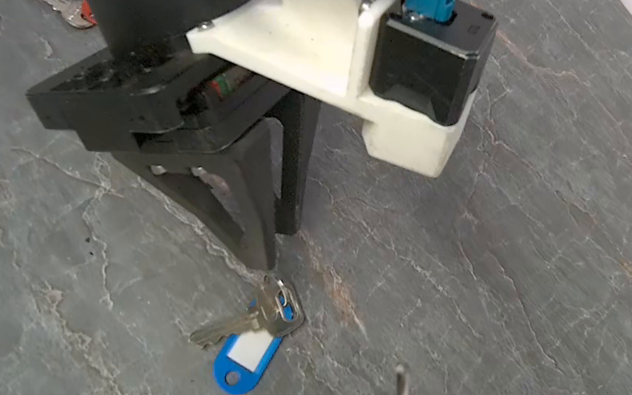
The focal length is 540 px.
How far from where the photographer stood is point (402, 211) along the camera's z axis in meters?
0.32

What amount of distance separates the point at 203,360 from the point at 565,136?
29.7 centimetres

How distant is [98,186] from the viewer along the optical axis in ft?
0.95

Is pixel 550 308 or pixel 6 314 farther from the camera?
pixel 550 308

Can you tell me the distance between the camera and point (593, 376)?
0.30 m

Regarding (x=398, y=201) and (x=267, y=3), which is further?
(x=398, y=201)

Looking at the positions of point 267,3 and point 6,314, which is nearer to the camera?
point 267,3

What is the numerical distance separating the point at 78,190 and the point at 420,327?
18.6 cm

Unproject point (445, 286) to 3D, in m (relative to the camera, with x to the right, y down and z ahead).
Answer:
(0.078, 0.048, 0.308)

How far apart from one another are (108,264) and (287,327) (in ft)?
0.29

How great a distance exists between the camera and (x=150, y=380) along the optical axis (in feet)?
0.84

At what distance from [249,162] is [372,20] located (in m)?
0.07

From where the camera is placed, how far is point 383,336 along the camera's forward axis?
28.6 centimetres

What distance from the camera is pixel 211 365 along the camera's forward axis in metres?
0.26

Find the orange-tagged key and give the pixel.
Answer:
[78,10]

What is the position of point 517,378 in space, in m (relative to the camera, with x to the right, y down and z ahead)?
(0.114, 0.095, 0.293)

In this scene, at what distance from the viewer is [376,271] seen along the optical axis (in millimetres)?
303

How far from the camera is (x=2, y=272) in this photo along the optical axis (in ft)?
0.86
